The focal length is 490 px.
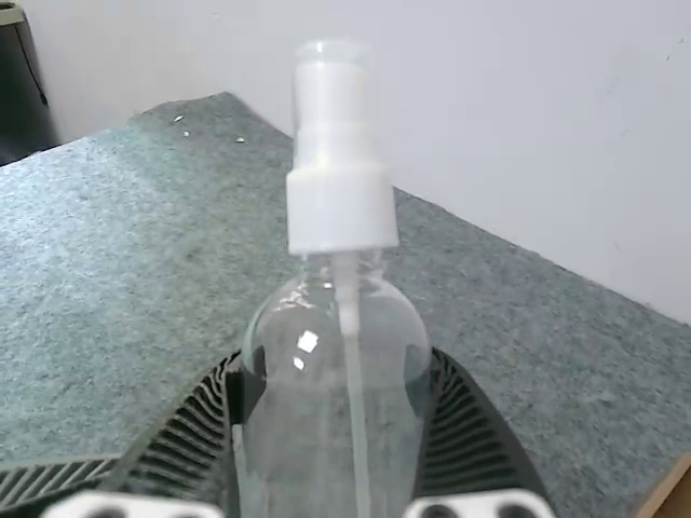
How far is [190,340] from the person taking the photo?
0.351m

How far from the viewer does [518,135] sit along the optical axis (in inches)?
16.09

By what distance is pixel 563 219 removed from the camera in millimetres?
420

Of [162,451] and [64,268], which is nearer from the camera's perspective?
[162,451]

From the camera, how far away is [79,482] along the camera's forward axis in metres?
0.125

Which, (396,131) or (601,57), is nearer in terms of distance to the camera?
(601,57)

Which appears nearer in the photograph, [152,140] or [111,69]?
[152,140]

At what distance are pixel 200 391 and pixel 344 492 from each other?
39 millimetres

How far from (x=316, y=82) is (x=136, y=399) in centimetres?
28.0

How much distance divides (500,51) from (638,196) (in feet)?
0.507

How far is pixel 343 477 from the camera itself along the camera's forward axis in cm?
10.9

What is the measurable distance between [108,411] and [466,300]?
0.268 meters

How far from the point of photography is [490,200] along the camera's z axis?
1.504 ft

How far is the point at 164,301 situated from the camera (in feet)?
1.242

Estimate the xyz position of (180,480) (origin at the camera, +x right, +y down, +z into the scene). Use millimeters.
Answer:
(-28, 35, 77)

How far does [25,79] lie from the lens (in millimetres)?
1000

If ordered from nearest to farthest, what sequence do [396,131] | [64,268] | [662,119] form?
1. [662,119]
2. [64,268]
3. [396,131]

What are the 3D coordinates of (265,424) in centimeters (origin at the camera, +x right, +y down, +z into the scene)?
(-2.0, 3.7, 10.8)

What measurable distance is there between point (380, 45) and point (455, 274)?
225 millimetres

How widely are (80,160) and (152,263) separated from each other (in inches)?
7.92

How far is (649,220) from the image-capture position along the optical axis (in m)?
0.373

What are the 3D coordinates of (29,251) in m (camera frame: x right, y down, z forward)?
(-0.276, -0.007, 0.414)

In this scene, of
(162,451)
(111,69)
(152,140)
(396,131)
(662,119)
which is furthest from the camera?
(111,69)
